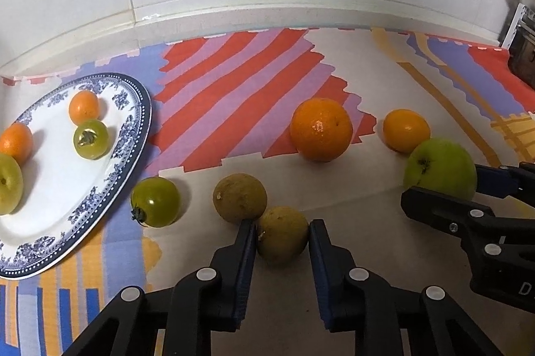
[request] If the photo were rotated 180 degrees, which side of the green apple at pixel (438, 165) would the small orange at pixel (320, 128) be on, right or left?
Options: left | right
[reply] right
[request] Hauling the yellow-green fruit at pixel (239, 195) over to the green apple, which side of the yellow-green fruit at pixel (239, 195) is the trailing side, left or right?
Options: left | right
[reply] left
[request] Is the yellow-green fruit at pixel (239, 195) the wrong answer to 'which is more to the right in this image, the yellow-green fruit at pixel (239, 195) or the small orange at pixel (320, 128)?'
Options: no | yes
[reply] yes
